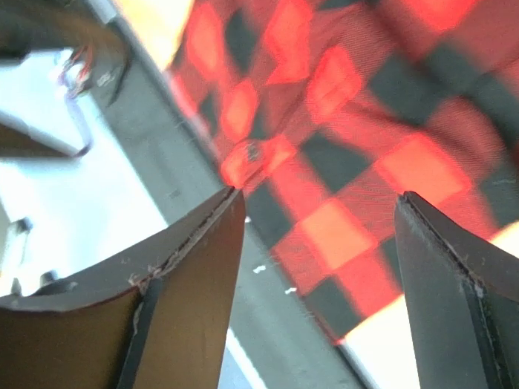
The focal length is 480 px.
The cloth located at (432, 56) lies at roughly 9.8in from the camera.
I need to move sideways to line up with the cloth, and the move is 2.3in to the right.
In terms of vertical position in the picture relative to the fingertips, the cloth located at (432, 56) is further up.
